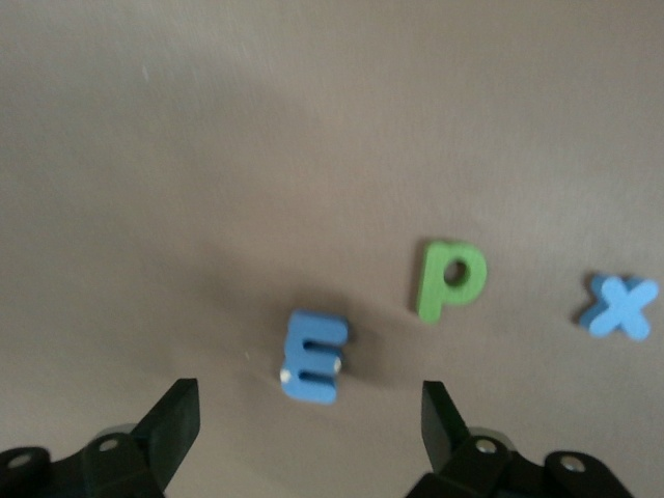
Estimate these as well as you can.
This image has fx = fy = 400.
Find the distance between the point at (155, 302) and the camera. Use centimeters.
16.5 centimeters
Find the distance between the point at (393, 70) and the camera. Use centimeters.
14.4 centimeters
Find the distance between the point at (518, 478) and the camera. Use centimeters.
10.0 centimeters
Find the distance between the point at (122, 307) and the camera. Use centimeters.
16.6 centimeters
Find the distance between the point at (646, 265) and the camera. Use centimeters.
15.9 centimeters
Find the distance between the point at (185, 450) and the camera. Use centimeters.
13.9 centimeters
